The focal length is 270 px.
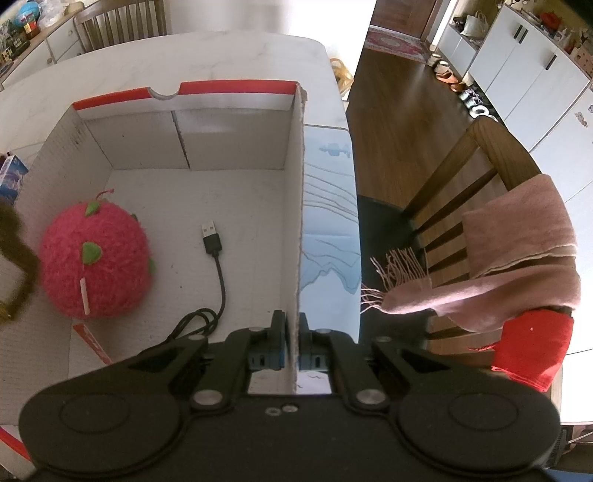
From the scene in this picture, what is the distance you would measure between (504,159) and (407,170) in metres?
0.955

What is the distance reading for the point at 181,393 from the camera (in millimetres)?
62

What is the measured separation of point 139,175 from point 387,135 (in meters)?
1.393

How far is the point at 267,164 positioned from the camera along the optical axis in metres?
0.256

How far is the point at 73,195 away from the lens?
0.190 meters

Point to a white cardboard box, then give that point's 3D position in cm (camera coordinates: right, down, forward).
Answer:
[241,122], at (-4.0, -10.8, 20.7)

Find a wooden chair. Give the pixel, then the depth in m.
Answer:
(478, 163), 1.373 m

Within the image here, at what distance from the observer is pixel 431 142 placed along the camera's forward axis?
1356 mm

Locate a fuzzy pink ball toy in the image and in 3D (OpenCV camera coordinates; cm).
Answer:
[96,261], at (-12.2, 0.5, 14.4)

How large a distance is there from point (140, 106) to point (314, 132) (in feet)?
0.648

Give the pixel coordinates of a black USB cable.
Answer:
(219, 267)

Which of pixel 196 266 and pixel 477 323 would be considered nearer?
pixel 196 266

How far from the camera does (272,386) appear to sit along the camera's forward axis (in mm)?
186

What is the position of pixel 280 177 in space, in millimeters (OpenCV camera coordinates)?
(-9, -74, 261)

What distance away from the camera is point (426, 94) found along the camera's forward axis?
5.183ft

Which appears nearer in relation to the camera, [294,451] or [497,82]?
[294,451]

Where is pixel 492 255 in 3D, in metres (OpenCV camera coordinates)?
(0.335, 0.003, 0.366)

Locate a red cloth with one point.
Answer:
[534,356]

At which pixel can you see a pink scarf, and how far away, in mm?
(519, 252), 305 mm

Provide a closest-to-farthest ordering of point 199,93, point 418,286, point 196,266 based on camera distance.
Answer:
1. point 199,93
2. point 196,266
3. point 418,286

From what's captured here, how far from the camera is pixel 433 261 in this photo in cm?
60.4

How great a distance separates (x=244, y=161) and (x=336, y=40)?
1127 mm

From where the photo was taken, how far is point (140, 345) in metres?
0.192
